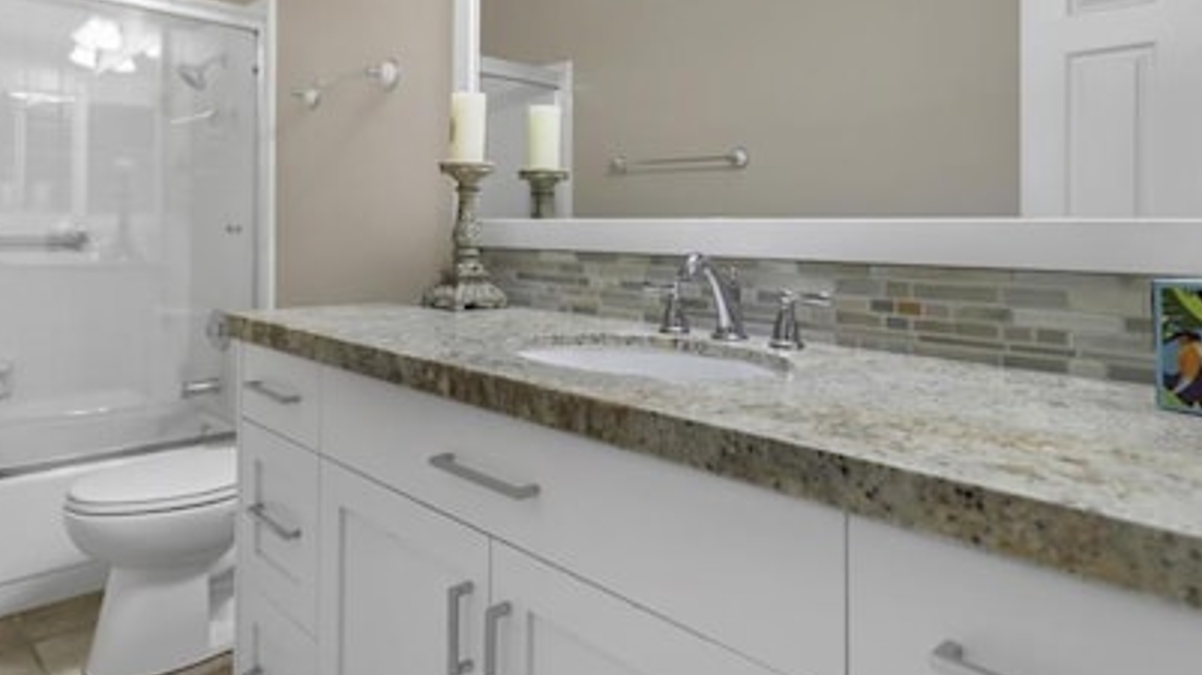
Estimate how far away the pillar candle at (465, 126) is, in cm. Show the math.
Edge pixels: (469, 90), (467, 163)
Real span ≈ 14.6 cm
Span in the image = √((469 - 467)² + (163 - 90)²) = 73 px
Focal length ≈ 830 px
Distance from the camera = focal length × real span / span in the image = 830 × 14.6 / 73 = 166.0 cm
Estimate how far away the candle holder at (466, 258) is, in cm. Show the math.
Edge pixels: (473, 161), (464, 311)
Real span ≈ 30.1 cm
Span in the image = √((473 - 464)² + (311 - 161)²) = 150 px
Distance from the camera = focal length × real span / span in the image = 830 × 30.1 / 150 = 166.6 cm
